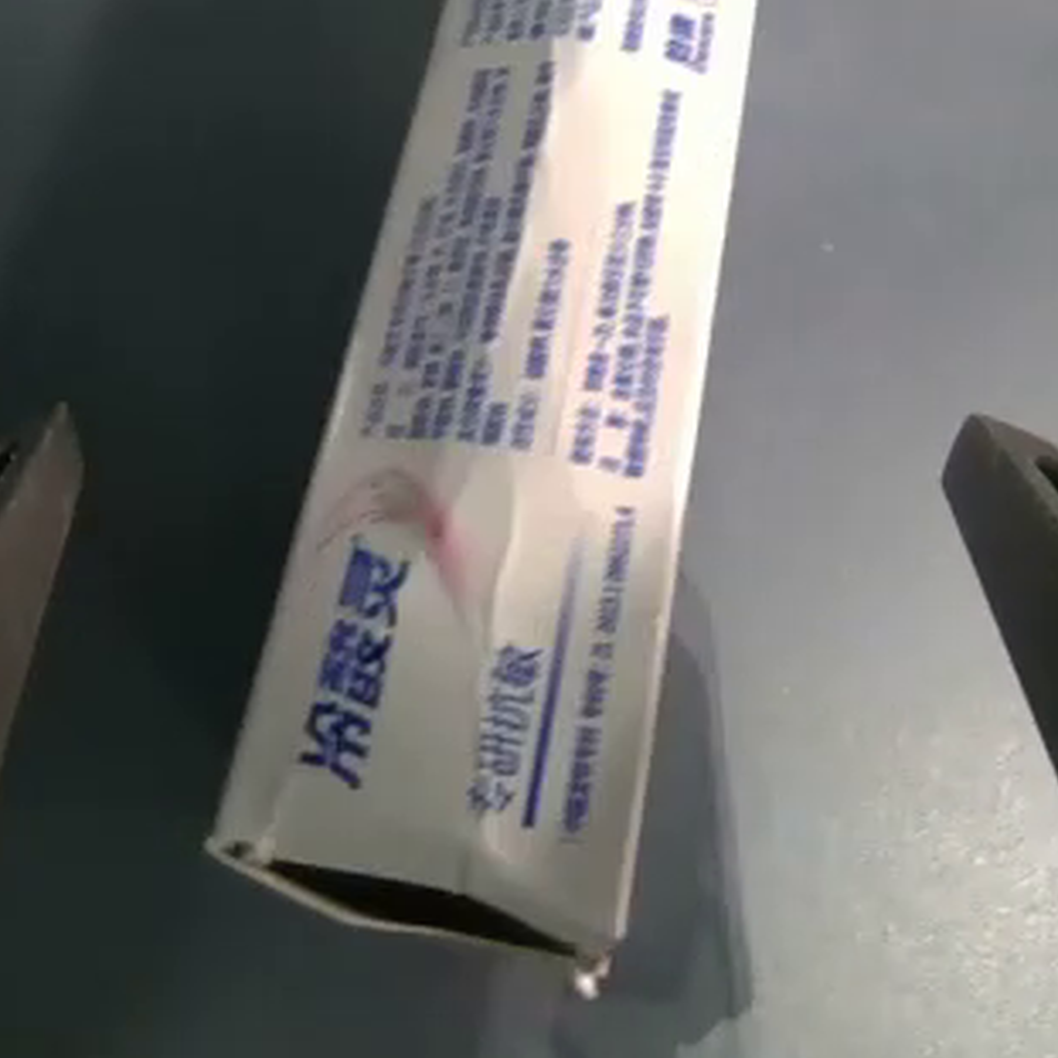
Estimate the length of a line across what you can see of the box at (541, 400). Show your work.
Real size ≈ 4.1 cm
Edges: (349, 346), (696, 444)
Apparent size = sqrt((696 - 349)^2 + (444 - 346)^2) = 361 px
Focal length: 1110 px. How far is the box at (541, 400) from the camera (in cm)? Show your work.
Distance = focal length * real size / apparent size = 1110 * 4.1 / 361 = 12.6 cm
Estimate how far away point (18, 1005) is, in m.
0.158
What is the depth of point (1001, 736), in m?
0.159
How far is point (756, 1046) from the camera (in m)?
0.146
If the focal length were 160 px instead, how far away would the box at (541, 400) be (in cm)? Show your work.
Distance = focal length * real size / apparent size = 160 * 4.1 / 361 = 1.8 cm
